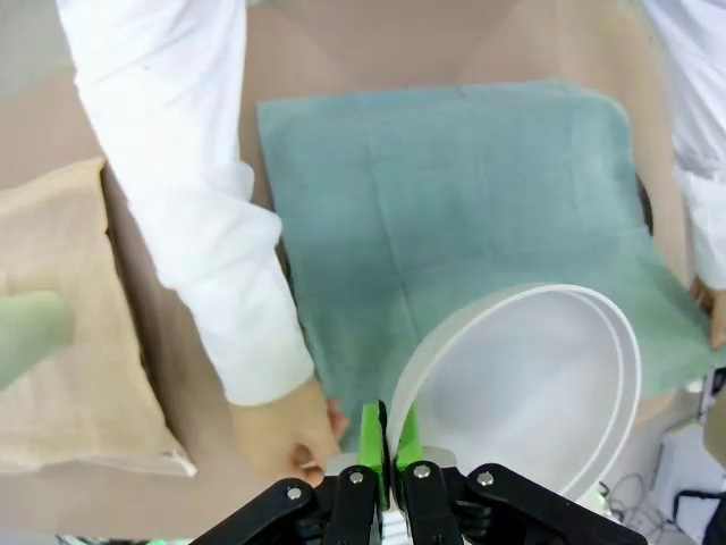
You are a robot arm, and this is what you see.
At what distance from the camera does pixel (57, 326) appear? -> Roughly 334 millimeters.
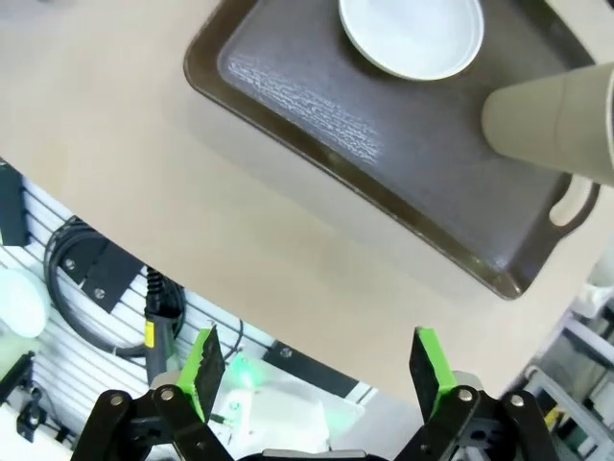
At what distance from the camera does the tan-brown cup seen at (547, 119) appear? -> Roughly 187 millimeters.
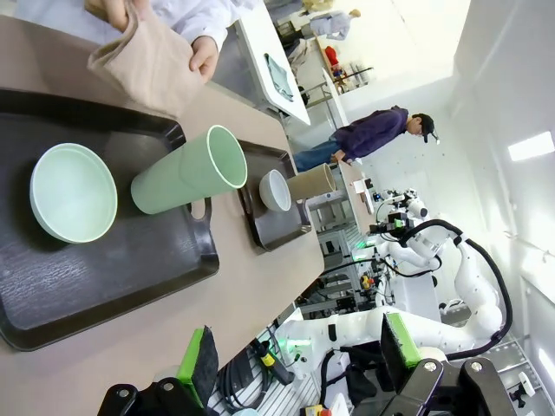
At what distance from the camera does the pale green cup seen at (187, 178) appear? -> Roughly 409 millimeters.
